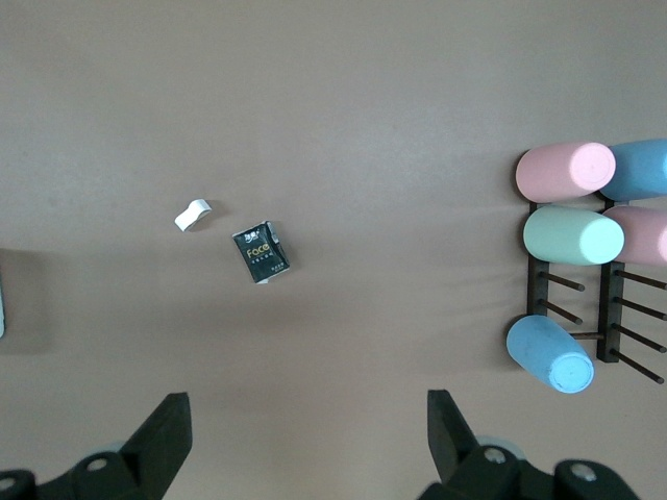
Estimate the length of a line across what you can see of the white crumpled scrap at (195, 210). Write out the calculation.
True span ≈ 5.4 cm
Opposite edges: (177, 225), (207, 202)
Span in the image = sqrt((207 - 177)^2 + (225 - 202)^2) = 38 px
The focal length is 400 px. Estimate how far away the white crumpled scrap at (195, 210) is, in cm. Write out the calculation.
Distance = focal length * true span / span in the image = 400 * 5.4 / 38 = 56.8 cm
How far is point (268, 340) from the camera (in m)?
0.599
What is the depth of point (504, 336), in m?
0.590
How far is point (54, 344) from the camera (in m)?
0.605
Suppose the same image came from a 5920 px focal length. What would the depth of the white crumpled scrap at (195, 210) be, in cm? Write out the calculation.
Distance = focal length * true span / span in the image = 5920 * 5.4 / 38 = 841.3 cm
